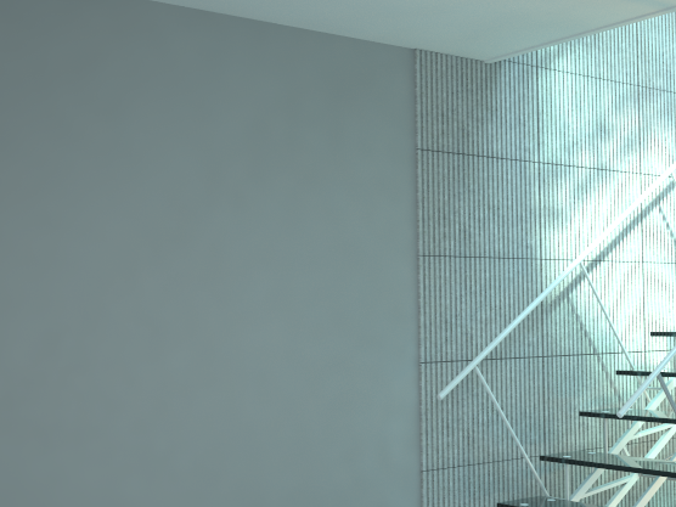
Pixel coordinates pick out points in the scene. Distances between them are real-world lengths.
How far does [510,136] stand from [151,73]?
157cm

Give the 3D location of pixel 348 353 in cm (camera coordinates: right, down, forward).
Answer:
(4, 36, 386)

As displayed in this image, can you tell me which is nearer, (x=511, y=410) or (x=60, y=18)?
(x=60, y=18)

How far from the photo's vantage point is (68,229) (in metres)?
3.30

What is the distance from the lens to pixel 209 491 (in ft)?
11.5

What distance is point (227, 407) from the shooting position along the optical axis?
357 cm

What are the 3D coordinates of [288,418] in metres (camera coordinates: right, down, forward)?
(-0.17, 0.57, 3.70)

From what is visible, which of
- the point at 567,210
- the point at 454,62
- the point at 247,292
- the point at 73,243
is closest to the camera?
the point at 73,243

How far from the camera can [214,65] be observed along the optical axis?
3.61m

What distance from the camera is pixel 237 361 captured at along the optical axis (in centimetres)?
360

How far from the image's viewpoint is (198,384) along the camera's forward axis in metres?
3.51

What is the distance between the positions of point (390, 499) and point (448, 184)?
3.98 feet

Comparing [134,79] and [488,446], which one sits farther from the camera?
[488,446]

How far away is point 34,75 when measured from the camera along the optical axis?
129 inches

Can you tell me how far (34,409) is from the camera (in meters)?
3.21

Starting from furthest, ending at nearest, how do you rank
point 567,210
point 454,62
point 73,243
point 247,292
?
1. point 567,210
2. point 454,62
3. point 247,292
4. point 73,243

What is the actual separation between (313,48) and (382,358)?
1143 mm

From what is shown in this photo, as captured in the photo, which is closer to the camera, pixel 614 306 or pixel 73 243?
pixel 73 243

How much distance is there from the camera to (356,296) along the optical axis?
3891mm

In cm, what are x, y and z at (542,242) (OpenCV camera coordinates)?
(85, -5, 443)

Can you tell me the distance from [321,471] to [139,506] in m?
0.68

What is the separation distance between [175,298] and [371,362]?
81 centimetres

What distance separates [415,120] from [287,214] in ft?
2.27
